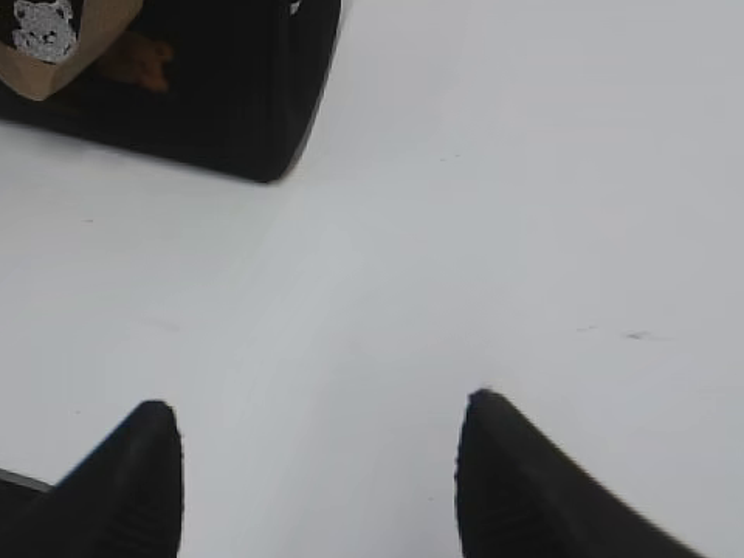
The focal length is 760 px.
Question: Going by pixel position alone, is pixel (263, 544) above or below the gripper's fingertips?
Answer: below

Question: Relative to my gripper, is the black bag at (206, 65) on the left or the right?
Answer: left

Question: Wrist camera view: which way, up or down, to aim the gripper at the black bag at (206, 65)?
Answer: up

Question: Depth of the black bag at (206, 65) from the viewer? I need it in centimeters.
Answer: approx. 37.2 cm

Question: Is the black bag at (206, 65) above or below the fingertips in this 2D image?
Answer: above

